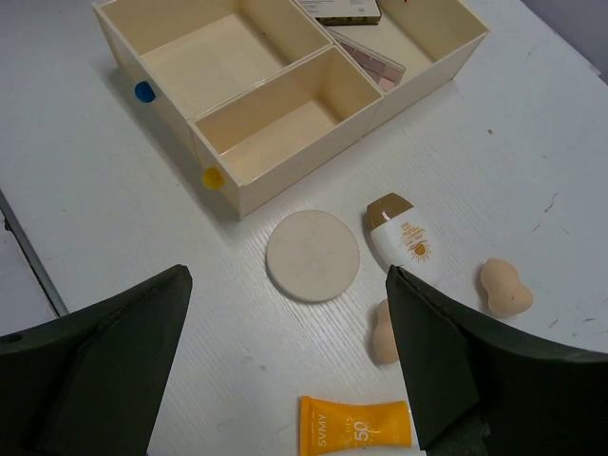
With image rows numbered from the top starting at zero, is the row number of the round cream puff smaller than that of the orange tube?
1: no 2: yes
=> 2
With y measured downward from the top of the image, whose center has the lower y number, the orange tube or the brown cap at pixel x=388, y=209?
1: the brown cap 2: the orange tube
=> 1
